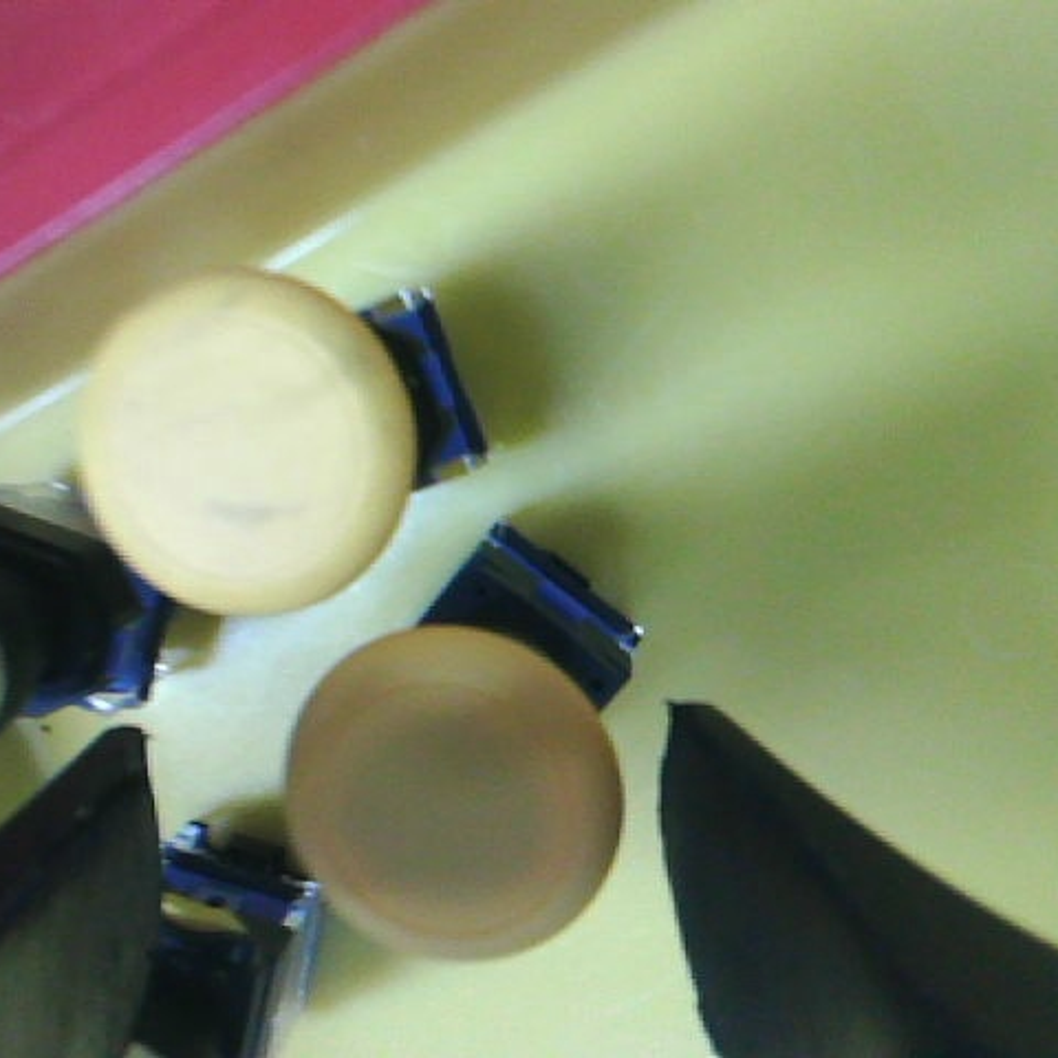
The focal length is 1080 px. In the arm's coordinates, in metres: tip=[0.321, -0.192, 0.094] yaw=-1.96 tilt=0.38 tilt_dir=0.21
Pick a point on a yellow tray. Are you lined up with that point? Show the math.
Yellow tray: pixel (765, 263)
Going straight down, the gripper lands at: (429, 781)
Gap right in the image ≈ 0.045 m
Gap up in the image ≈ 0.067 m
Image right, in the arm's axes = (cos(yaw), sin(yaw)) = (cos(-1.96), sin(-1.96)) = (-0.379, -0.925)
Image up, in the arm's axes = (-sin(yaw), cos(yaw)) = (0.925, -0.379)
Move = gap right * image right + gap up * image up = 0.045 * (-0.379, -0.925) + 0.067 * (0.925, -0.379) = (0.045, -0.067) m
Goal = tip + move = (0.321, -0.192) + (0.045, -0.067) = (0.366, -0.259) m
Length of the move = sqrt(0.045^2 + (-0.067)^2) = 0.081 m
Lined up (within 0.02 m)? 0.081 >= 0.02, so no
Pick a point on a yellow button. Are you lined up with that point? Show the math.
Yellow button: pixel (452, 765)
Going straight down, the gripper lands at: (429, 781)
Gap right in the image ≈ 0.004 m
Gap up in the image ≈ 0.002 m
Image right, in the arm's axes = (cos(yaw), sin(yaw)) = (cos(-1.96), sin(-1.96)) = (-0.379, -0.925)
Image up, in the arm's axes = (-sin(yaw), cos(yaw)) = (0.925, -0.379)
Move = gap right * image right + gap up * image up = 0.004 * (-0.379, -0.925) + 0.002 * (0.925, -0.379) = (0.000, -0.004) m
Goal = tip + move = (0.321, -0.192) + (0.000, -0.004) = (0.321, -0.196) m
Length of the move = sqrt(0.000^2 + (-0.004)^2) = 0.004 m
Lined up (within 0.02 m)? 0.004 < 0.02, so yes
